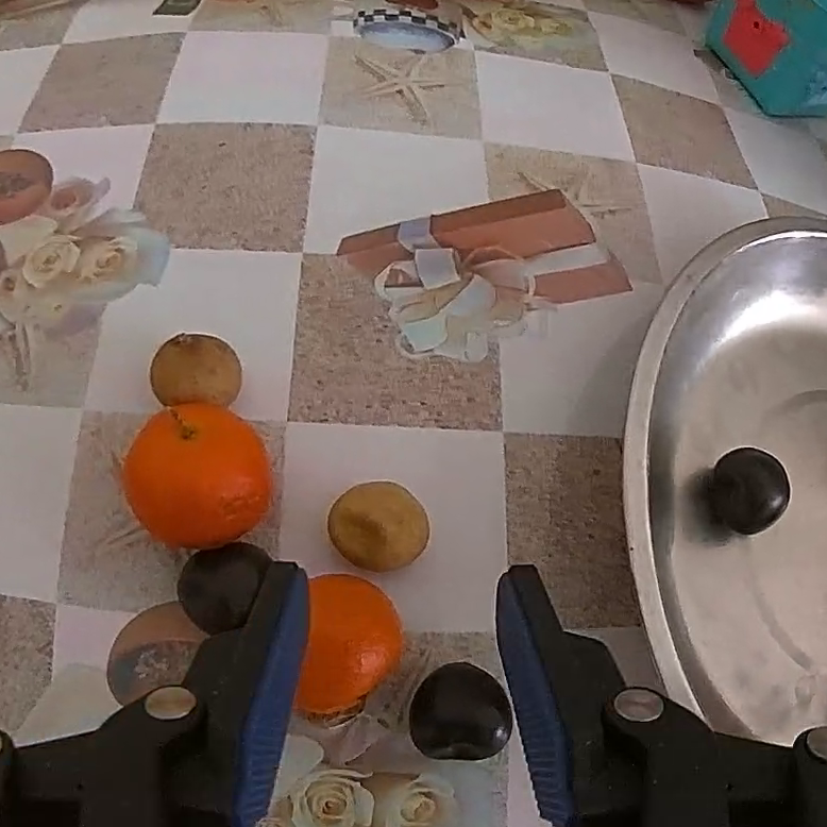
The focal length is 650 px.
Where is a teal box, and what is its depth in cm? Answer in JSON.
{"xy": [798, 32], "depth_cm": 23.7}
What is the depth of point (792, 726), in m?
0.173
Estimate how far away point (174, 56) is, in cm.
25.2
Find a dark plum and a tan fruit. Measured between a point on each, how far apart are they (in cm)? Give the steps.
Dark plum: pixel (459, 709), depth ≈ 15.2 cm
Tan fruit: pixel (378, 527), depth ≈ 16.6 cm
Offset across the image ≈ 5.0 cm
Depth offset = 16.6 − 15.2 = 1.4 cm
Straight-line distance = √(offset across the image² + depth offset²) = √(5.0² + 1.4²) = 5.2 cm
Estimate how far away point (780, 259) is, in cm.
21.3
